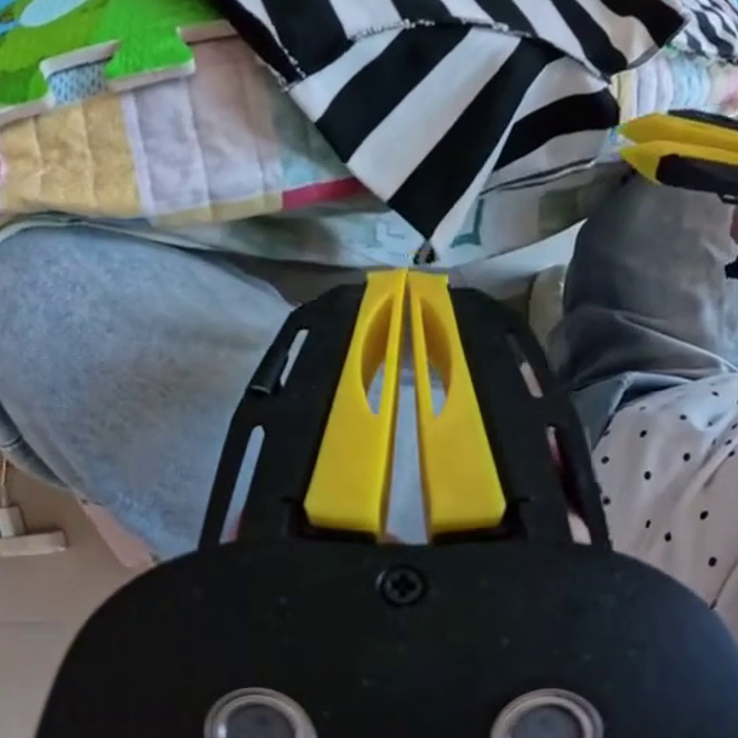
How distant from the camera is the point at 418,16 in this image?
0.14m

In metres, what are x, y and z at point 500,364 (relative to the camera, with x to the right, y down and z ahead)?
(0.029, 0.000, 0.087)

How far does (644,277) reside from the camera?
32.6 centimetres

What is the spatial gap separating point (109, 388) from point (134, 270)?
0.206ft

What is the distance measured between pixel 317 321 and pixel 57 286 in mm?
151

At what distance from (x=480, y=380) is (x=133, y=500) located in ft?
0.59

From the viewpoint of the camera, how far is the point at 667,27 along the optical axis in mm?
148

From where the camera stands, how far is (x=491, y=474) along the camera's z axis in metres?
0.07

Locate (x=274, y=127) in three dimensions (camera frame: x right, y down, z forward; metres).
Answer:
(-0.049, -0.114, 0.168)

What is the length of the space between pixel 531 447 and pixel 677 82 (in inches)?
14.31

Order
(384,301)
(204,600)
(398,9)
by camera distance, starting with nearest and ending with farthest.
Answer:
(204,600) → (384,301) → (398,9)

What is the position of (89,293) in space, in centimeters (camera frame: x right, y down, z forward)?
(-13.6, -2.8, 16.8)

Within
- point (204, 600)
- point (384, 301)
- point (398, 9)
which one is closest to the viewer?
point (204, 600)

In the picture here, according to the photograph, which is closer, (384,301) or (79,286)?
(384,301)

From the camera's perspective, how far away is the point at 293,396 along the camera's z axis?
3.38 inches

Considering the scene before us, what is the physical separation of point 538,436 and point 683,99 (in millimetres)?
372

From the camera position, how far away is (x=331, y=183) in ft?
0.65

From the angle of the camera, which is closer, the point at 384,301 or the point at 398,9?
the point at 384,301

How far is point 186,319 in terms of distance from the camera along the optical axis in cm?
19.6

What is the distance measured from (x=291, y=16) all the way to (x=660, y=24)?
0.24m

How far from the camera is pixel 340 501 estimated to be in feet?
0.23

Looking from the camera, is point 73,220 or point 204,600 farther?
point 73,220

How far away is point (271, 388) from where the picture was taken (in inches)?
3.44
